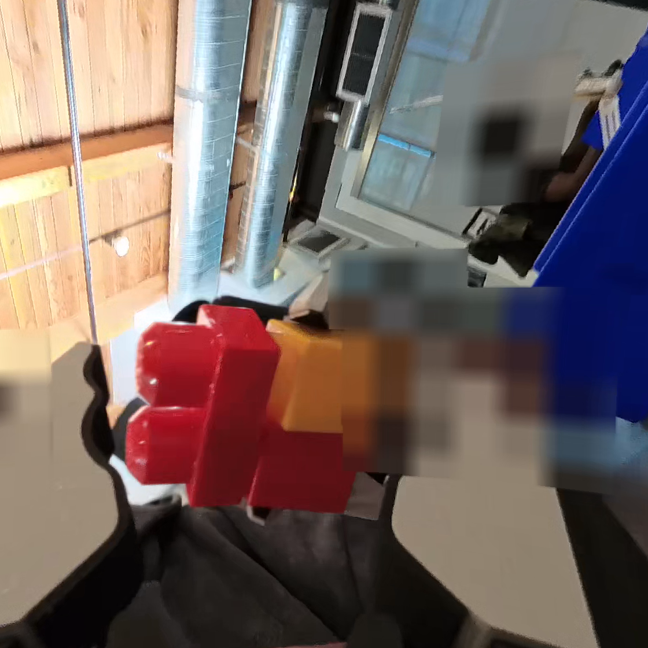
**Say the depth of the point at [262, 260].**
Estimated at 13.9 ft.

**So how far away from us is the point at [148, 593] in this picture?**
It's about 1.4 ft away.

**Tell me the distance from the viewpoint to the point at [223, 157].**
10.6 ft.

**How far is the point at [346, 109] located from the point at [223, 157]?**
~6.3 ft

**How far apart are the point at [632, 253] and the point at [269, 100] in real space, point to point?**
Just about 11.8 ft.

